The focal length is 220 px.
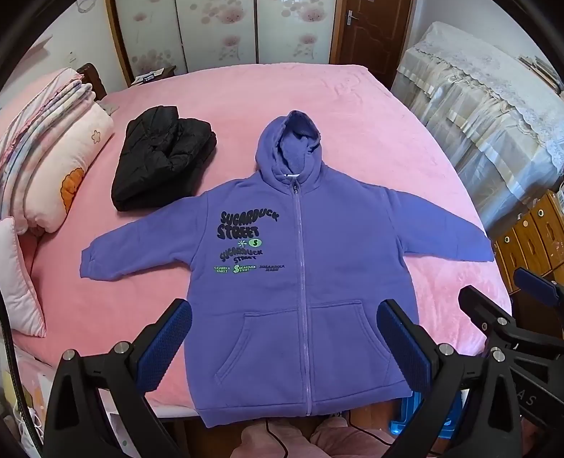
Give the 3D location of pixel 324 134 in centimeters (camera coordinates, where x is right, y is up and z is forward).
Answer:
(14.6, 33.2, 71.5)

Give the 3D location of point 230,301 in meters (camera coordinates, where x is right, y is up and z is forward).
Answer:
(-0.104, -0.144, 0.417)

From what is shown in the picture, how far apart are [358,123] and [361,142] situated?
0.139 metres

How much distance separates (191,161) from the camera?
52.9cm

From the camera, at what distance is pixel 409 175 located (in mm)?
620

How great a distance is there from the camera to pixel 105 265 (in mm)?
440

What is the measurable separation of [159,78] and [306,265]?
6.551 feet

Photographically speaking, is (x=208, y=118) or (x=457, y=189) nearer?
(x=457, y=189)

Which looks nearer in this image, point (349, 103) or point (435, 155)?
point (435, 155)

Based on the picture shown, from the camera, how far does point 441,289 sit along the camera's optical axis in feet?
1.414

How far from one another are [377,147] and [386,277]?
18.62 inches

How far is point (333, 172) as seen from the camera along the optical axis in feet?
1.926

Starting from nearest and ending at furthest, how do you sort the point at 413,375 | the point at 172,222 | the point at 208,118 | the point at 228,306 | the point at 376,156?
the point at 413,375
the point at 228,306
the point at 172,222
the point at 376,156
the point at 208,118

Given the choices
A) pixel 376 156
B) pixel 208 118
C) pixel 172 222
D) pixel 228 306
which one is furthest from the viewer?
pixel 208 118

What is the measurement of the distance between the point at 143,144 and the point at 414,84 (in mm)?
1923

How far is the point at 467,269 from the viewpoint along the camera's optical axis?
0.449m

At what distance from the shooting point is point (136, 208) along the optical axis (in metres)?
0.524

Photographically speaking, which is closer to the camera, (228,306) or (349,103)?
(228,306)

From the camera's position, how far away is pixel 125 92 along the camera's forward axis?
1135mm

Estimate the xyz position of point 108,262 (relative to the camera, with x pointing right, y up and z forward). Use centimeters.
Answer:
(-45.8, -8.1, 44.4)

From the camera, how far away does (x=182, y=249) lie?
0.465 m

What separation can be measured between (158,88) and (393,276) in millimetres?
1653

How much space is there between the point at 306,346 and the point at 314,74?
1380 millimetres
